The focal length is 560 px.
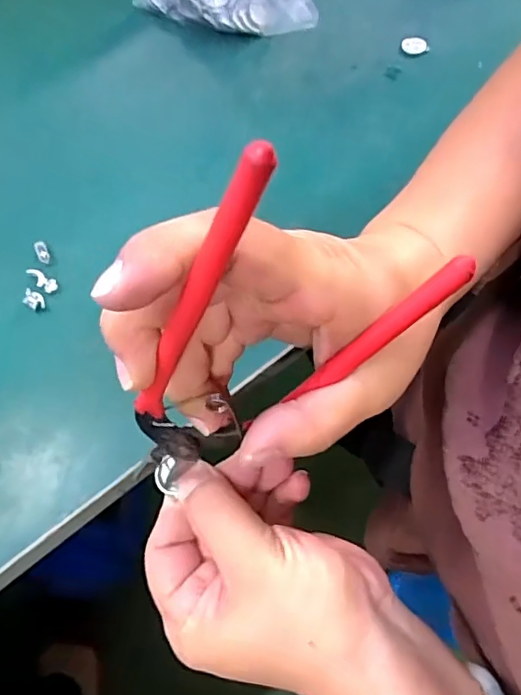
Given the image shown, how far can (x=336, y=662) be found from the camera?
0.200 m

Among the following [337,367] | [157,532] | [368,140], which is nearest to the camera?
[337,367]

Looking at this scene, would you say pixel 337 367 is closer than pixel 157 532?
Yes

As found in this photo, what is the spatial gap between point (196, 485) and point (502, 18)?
1.378ft

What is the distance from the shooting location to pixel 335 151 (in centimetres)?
36.8

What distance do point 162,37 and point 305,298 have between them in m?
0.364

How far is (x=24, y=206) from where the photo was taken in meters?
0.387

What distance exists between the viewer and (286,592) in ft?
0.667

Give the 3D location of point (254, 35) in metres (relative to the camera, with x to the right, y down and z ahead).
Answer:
(-0.001, -0.237, 0.425)

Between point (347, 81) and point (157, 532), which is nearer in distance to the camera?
point (157, 532)

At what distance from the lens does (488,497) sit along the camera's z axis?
0.203 meters

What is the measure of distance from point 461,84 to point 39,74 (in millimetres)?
315

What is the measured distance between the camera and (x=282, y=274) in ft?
0.531

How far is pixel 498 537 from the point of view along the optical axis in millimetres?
188

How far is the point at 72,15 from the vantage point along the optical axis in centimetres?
47.3

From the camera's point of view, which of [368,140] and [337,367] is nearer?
[337,367]

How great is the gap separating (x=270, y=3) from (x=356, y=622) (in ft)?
1.382

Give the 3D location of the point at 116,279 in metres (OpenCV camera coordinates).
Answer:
(-0.035, -0.018, 0.148)

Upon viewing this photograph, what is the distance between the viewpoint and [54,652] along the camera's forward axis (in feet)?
2.951

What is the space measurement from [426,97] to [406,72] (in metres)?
0.028

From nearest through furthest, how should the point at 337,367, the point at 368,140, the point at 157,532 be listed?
the point at 337,367 < the point at 157,532 < the point at 368,140

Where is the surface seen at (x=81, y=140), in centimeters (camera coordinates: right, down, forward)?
(-12.2, -14.7, 41.0)

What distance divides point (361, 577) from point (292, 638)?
36 mm
